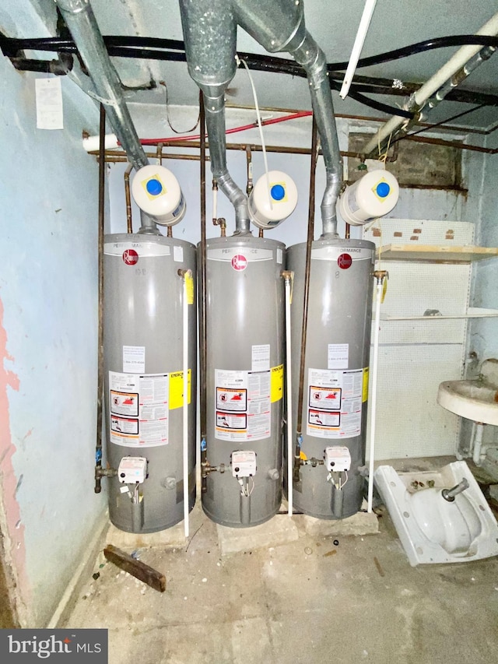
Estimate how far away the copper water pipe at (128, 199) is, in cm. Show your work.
Opposite edges: (128, 165), (129, 233)
Real size ~ 36.3 cm
Apparent size = sqrt((129 - 128)**2 + (233 - 165)**2) = 68 px
Focal length ~ 290 px
Depth = focal length * real size / apparent size = 290 * 36.3 / 68 = 154.8 cm
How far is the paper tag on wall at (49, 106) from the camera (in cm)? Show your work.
Opposite edges: (48, 77), (50, 130)
Real size ~ 19.3 cm
Apparent size = sqrt((50 - 48)**2 + (130 - 77)**2) = 53 px
Depth = focal length * real size / apparent size = 290 * 19.3 / 53 = 105.6 cm
